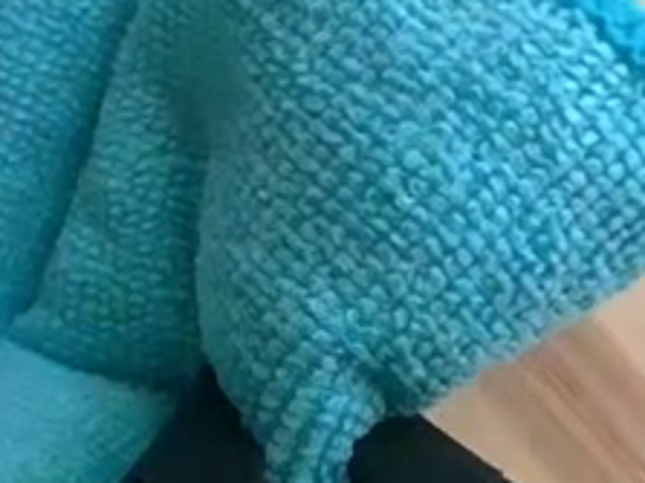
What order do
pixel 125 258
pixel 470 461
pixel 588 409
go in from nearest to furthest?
pixel 470 461
pixel 125 258
pixel 588 409

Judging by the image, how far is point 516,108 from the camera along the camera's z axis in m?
0.085

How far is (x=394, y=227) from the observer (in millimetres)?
85

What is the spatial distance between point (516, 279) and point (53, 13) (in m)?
0.060

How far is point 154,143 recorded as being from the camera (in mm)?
98

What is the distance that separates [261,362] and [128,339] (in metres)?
0.021

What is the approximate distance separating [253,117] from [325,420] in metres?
0.029

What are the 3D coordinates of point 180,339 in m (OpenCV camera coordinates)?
(-0.016, 0.011, 0.101)

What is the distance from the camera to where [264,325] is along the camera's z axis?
8.7cm

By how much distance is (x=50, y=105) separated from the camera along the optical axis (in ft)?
0.353

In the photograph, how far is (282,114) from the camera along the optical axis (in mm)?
88

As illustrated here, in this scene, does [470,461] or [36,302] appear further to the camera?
[36,302]

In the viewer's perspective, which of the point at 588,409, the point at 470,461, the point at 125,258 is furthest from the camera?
the point at 588,409

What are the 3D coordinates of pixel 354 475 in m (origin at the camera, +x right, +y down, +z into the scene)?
(0.002, 0.020, 0.079)

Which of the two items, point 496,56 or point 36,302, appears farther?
point 36,302

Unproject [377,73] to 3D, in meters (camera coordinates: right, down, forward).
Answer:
(0.005, -0.015, 0.086)

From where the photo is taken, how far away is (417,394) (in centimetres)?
8.9

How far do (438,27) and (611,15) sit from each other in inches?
0.60

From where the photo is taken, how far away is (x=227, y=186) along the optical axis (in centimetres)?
9.1

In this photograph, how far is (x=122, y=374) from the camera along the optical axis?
0.334 feet

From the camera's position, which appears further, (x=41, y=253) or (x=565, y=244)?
(x=41, y=253)
